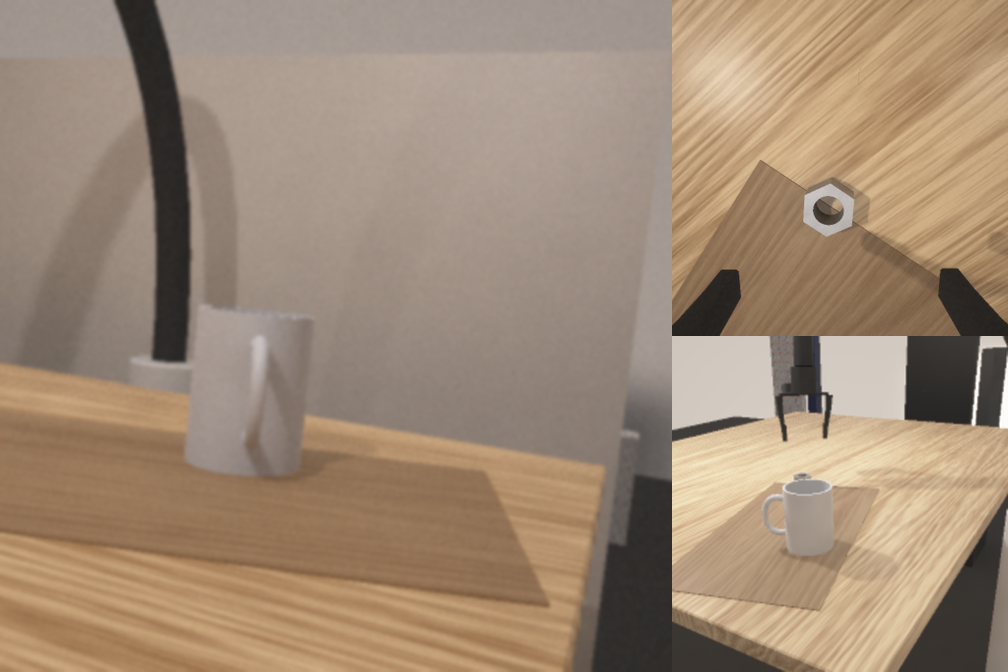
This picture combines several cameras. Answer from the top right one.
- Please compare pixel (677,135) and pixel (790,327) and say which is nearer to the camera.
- pixel (677,135)
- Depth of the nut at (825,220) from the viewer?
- roughly 198 mm
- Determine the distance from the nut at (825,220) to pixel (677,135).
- roughly 142 mm
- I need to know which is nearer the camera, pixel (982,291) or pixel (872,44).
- pixel (872,44)
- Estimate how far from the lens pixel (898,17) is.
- roughly 177 mm
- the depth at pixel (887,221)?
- roughly 211 mm
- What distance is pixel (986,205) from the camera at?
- roughly 205 mm
